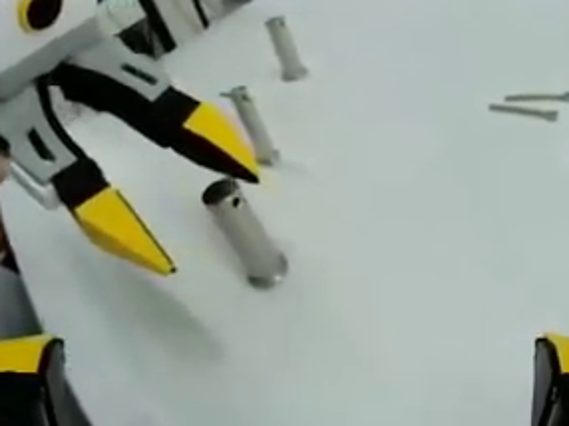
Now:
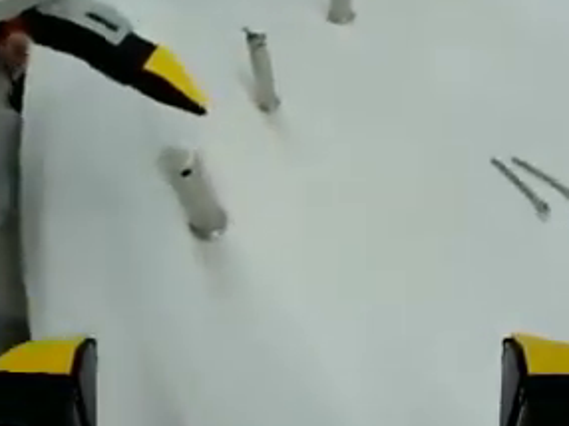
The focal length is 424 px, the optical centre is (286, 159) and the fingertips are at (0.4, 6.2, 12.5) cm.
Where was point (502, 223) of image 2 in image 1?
[516, 148]
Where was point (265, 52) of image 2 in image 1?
[254, 99]
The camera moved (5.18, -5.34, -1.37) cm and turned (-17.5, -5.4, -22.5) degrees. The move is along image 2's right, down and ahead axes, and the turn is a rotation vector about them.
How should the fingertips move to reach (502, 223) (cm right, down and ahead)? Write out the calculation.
Same point in image 1: (516, 148)
Lens distortion: significant, but it mostly cancels in the depth
With the camera's turn undone = (516, 148) rotated by (17.5, 5.4, 22.5) degrees = (587, 120)
Shift in y = 120 - 223 = -103 px
Pixels from centre = 120 - 159 = -39 px
Depth = (focal length · move down - pixels from centre · move ahead) / shift = (424 · (-5.34) - (-39) · (-1.37)) / (-103) = (-2264.16 - 53.43) / (-103) = -2317.59 / (-103) = 22.5 cm
Right of the camera ≈ 12.8 cm
Down from the camera ≈ 3.7 cm
Offset = (right, down, depth) - fingertips = (12.8, 3.7, 22.5) - (0.4, 6.2, 12.5) = (12.4, -2.5, 10.0) cm
Between the fingers? no
